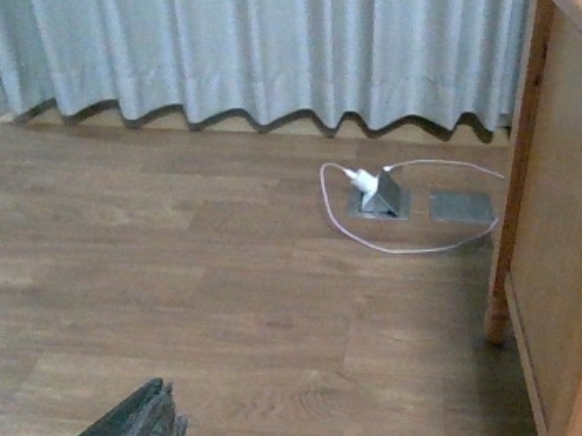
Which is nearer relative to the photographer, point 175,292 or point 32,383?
point 32,383

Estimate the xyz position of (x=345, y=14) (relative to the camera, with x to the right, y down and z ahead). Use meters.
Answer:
(0.127, -0.460, 1.544)

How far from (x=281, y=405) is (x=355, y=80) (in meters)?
0.962

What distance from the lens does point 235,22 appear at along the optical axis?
158.7cm

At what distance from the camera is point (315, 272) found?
1131 mm

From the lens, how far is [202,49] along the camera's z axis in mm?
1631

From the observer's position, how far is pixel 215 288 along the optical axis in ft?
3.605

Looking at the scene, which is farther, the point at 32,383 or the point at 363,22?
the point at 363,22

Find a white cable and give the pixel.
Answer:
(364, 182)

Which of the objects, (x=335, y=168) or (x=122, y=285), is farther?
(x=335, y=168)

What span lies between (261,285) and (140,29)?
82.0 centimetres

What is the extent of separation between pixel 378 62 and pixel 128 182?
0.623 m

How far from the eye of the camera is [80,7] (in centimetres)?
163.7

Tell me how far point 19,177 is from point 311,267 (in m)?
0.733

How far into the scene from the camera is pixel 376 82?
5.224ft

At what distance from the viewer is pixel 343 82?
1631 mm

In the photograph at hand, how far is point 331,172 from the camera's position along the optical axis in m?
1.483

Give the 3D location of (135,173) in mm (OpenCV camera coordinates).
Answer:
(-332, -92, 1508)
